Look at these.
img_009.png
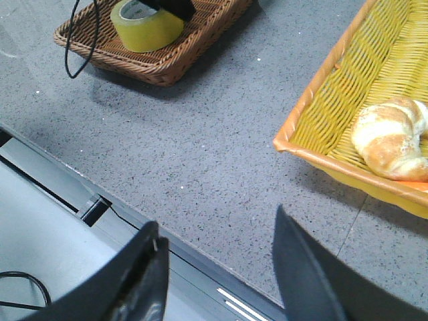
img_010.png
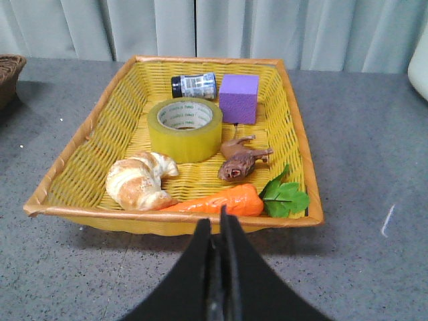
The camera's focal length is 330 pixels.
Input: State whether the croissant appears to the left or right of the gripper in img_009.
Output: right
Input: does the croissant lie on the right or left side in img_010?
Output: left
